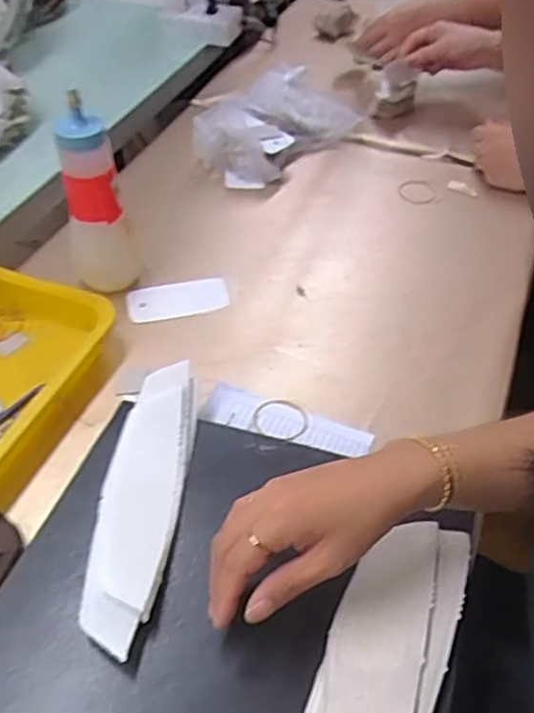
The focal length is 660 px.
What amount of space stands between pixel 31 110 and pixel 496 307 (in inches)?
25.17

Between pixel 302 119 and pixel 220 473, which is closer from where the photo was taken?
pixel 220 473

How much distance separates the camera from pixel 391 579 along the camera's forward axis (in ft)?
1.47

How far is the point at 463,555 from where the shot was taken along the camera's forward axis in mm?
463

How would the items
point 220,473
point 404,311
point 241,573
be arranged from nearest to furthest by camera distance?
point 241,573 → point 220,473 → point 404,311

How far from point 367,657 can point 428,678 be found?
0.127 ft

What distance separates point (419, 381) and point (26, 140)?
58.9 cm

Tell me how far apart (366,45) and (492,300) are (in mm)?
504

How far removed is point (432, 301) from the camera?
68.6 cm

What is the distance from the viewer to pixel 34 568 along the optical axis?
471 mm

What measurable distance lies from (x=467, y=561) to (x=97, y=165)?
456 millimetres

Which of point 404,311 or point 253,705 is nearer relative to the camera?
point 253,705

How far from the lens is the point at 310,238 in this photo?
2.480 ft

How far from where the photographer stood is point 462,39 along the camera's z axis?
2.940ft

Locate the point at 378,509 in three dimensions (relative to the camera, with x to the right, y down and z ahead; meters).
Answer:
(0.068, 0.092, 0.398)

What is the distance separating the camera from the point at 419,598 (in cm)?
44.0

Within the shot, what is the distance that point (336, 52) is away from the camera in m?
1.04

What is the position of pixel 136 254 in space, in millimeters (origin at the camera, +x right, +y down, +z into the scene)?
(-132, -104, 673)

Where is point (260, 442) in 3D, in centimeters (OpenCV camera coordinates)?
(-0.5, 7.0, 54.3)

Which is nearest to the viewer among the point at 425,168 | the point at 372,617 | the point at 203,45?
the point at 372,617

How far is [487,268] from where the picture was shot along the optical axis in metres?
0.71

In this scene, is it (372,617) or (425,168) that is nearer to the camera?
(372,617)

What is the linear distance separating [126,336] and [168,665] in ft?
1.07
